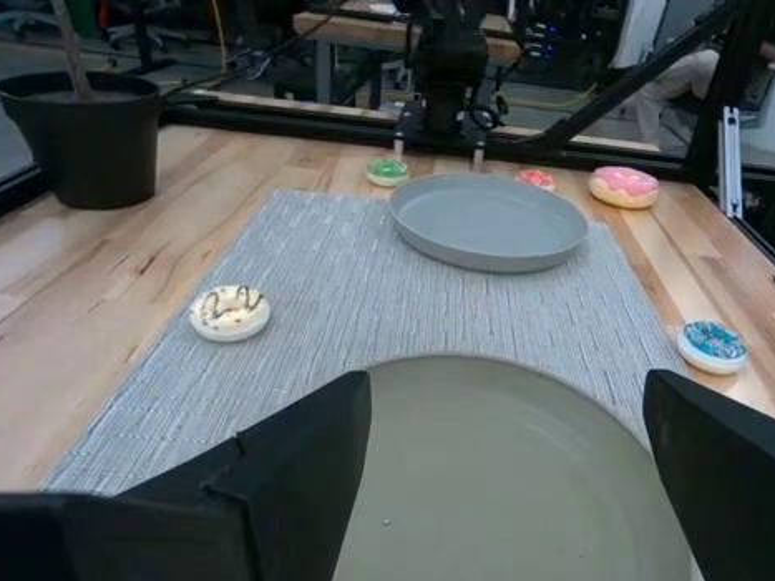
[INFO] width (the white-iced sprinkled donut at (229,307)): 1.9 in.
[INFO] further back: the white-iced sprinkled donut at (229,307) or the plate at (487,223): The plate.
